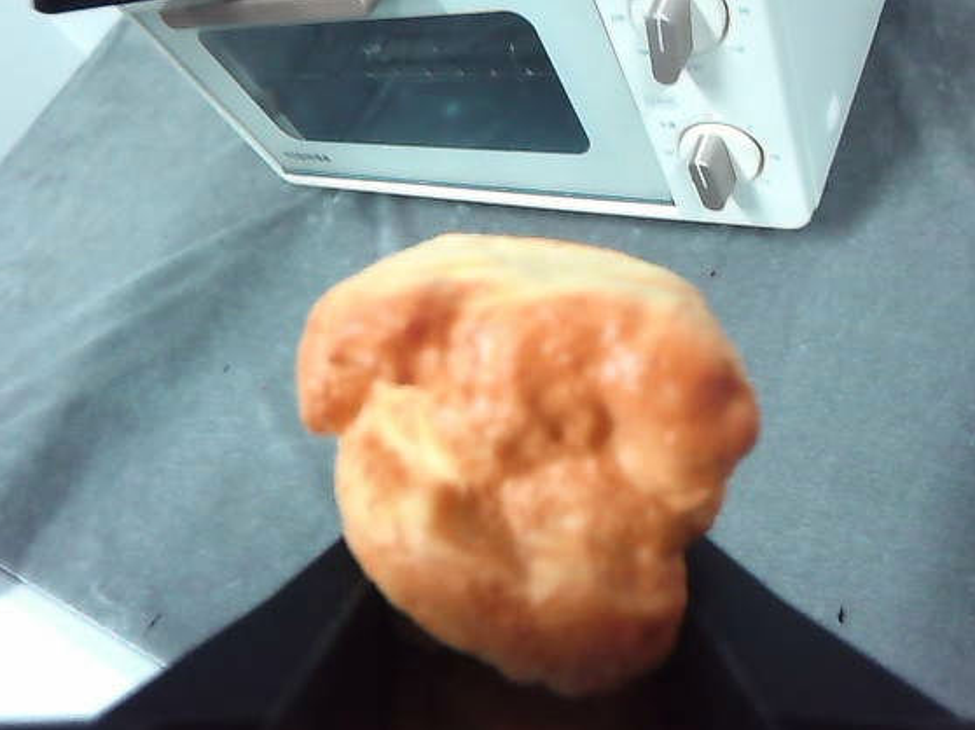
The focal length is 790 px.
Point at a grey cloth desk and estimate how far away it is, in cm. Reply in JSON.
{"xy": [923, 423], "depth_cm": 32.7}
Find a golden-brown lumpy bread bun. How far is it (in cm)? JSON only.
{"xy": [532, 451], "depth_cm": 7.6}
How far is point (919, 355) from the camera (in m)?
0.343
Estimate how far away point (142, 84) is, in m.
0.797
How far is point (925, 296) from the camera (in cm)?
35.6
